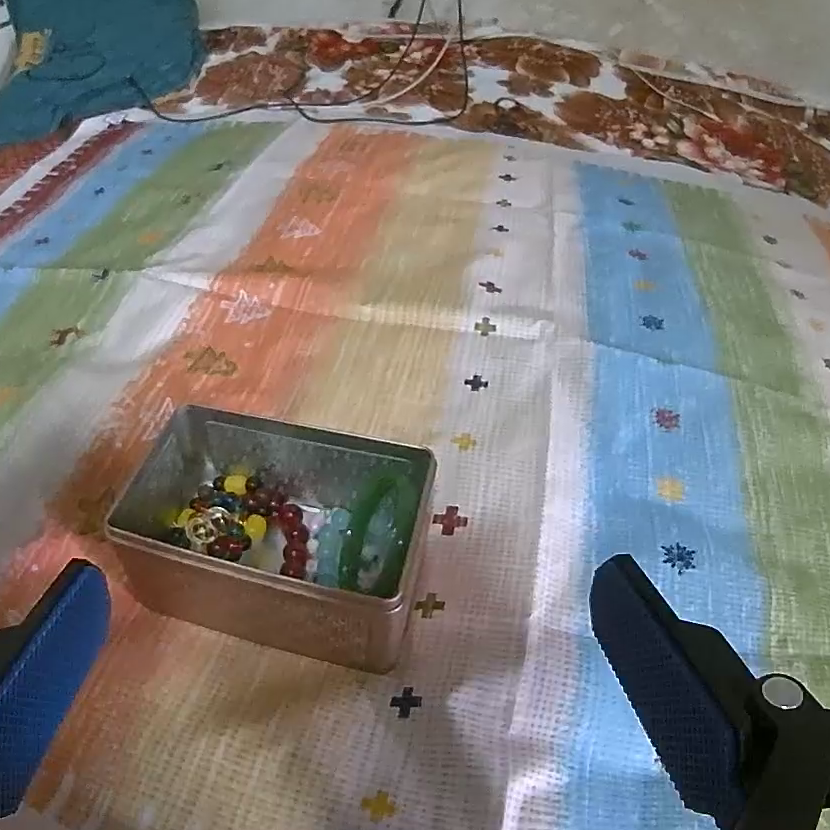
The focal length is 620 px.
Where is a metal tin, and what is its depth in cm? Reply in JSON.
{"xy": [263, 609], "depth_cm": 26.0}
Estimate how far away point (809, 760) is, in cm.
5.2
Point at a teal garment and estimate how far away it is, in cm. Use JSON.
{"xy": [98, 39], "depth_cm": 87.7}
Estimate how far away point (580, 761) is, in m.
0.230
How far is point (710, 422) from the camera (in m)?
0.388
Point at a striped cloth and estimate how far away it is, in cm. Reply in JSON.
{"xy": [663, 389], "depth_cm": 40.9}
